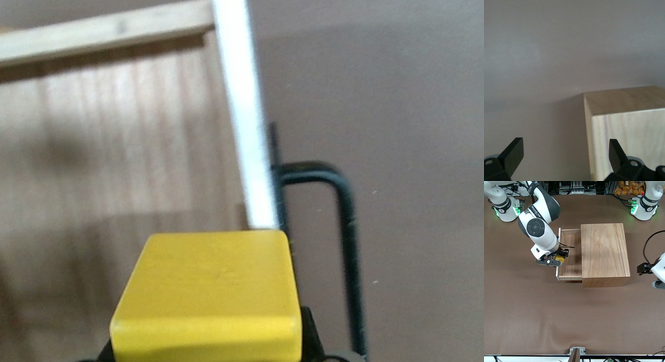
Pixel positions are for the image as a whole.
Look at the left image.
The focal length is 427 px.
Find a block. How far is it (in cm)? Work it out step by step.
Position in the image: (205, 329)
Edge pixels: (109, 332), (301, 332)
Size in the image = 301 - 109 = 192 px
Real size: about 5.2 cm
Distance from the camera = focal length * real size / size in the image = 427 * 5.2 / 192 = 11.6 cm
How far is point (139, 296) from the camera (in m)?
0.125
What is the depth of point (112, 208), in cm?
22.0
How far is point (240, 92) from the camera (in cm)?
15.9
